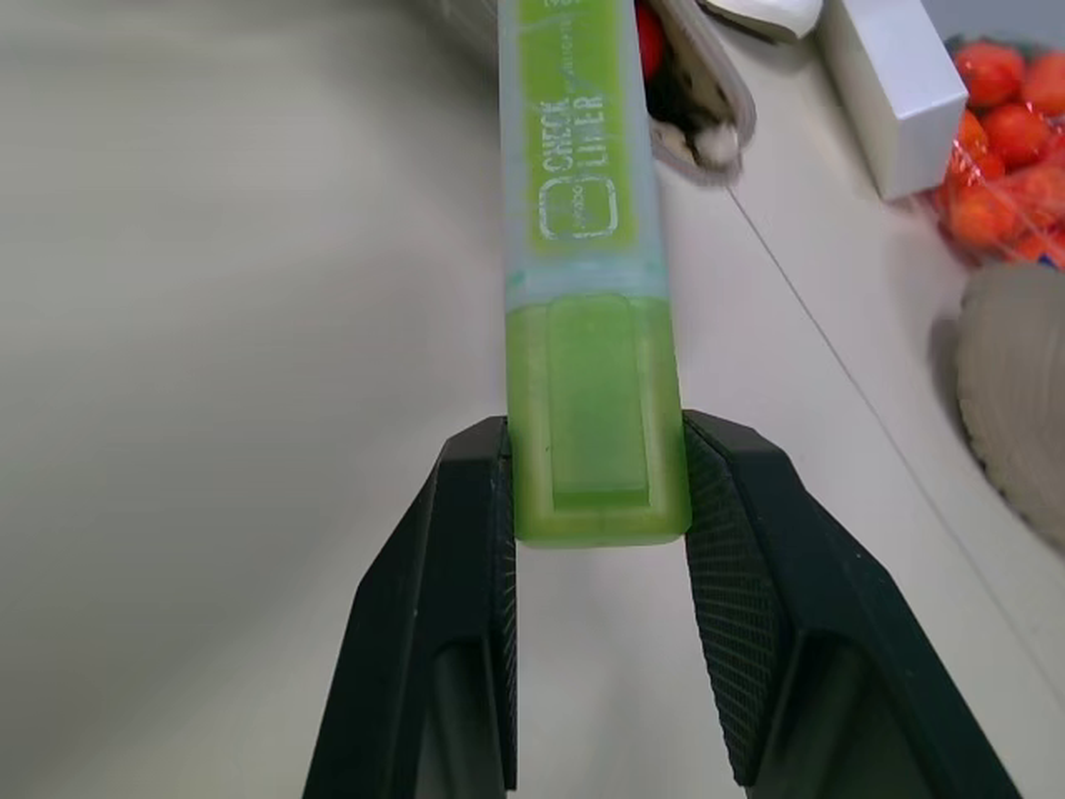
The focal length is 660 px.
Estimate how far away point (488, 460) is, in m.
0.08
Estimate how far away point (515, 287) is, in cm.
9.6
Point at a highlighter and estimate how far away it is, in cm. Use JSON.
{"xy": [581, 318], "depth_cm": 9.3}
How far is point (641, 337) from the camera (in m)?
0.09
